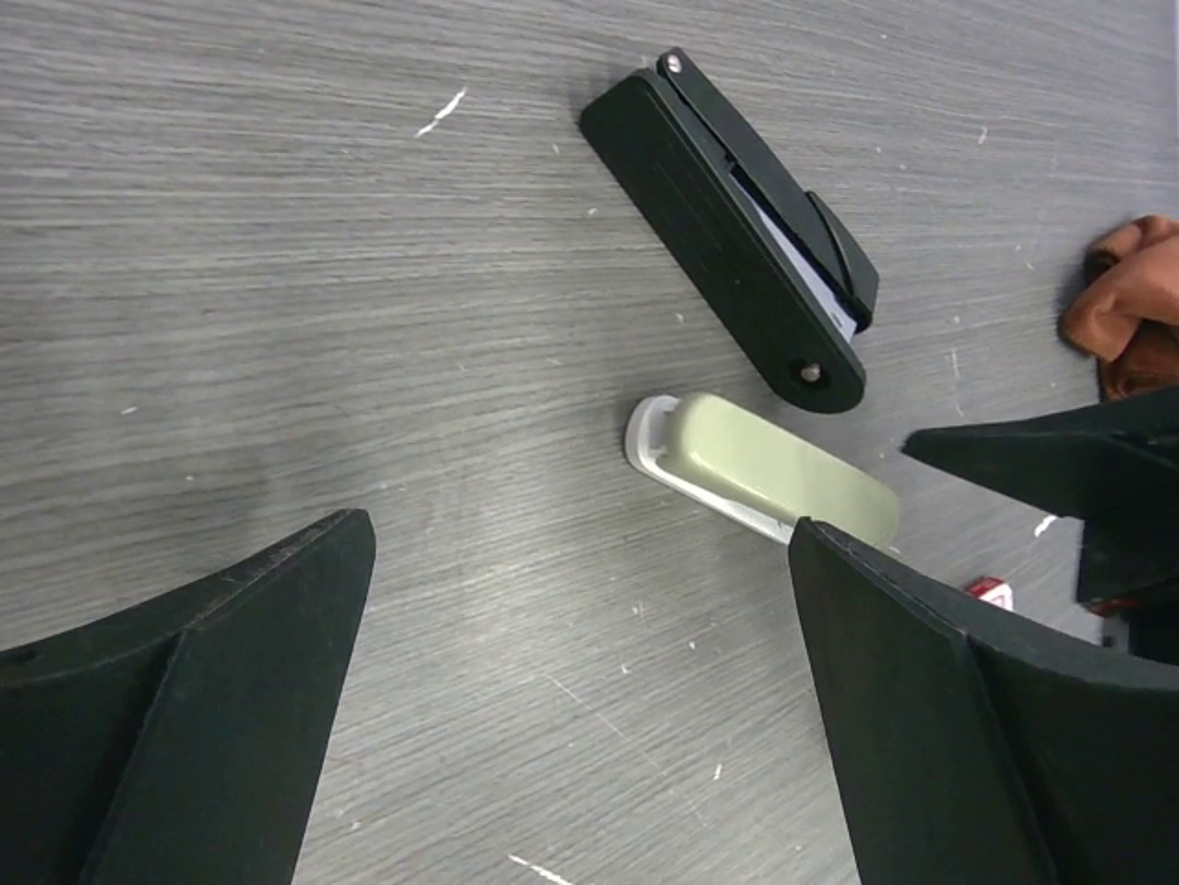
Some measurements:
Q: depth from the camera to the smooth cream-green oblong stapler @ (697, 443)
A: about 24.1cm
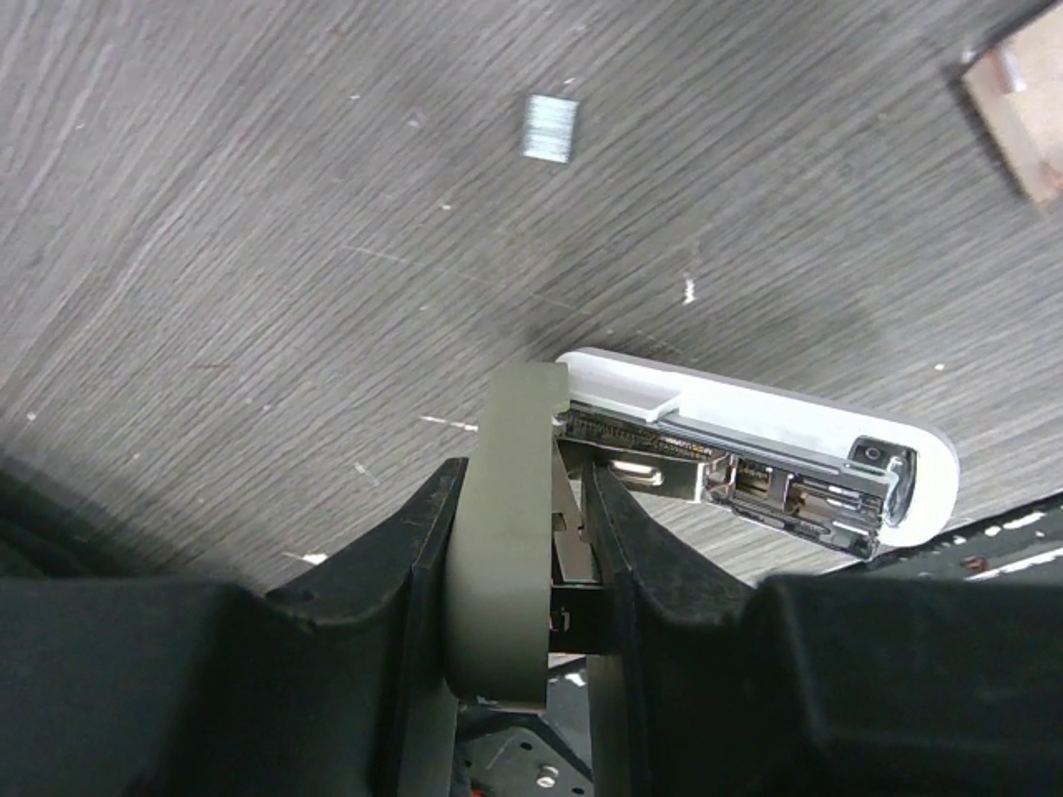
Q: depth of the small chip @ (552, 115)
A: about 16.3cm
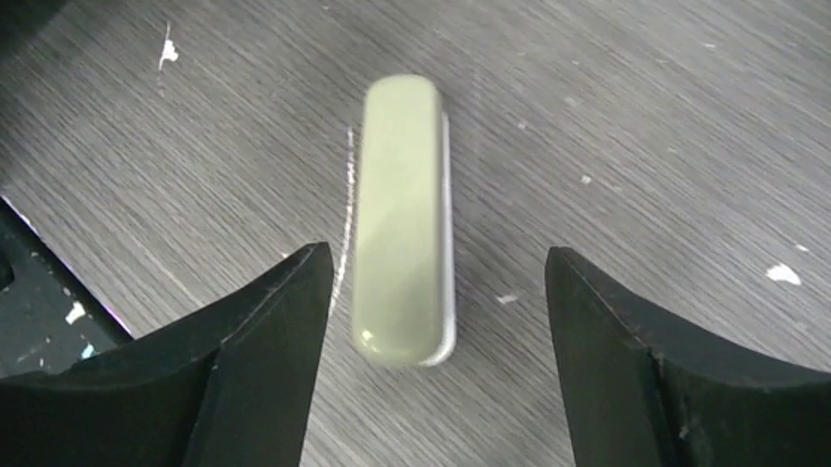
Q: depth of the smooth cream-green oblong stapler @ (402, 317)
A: about 18.4cm
